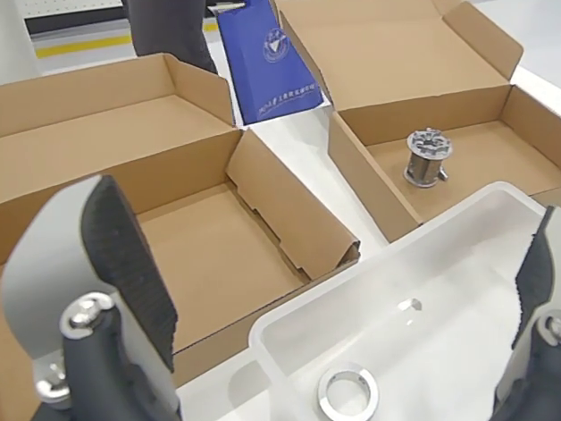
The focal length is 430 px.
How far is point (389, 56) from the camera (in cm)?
64.7
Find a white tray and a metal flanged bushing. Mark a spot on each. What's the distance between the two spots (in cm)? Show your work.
White tray: pixel (427, 314), depth ≈ 42.2 cm
Metal flanged bushing: pixel (351, 373), depth ≈ 36.6 cm
Gap in the image plane ≈ 8.7 cm
Depth gap = 42.2 - 36.6 = 5.6 cm
Total distance = sqrt(gap in the image plane^2 + depth gap^2) = sqrt(8.7^2 + 5.6^2) = 10.3 cm
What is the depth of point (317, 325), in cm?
35.0
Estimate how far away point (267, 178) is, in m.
0.472
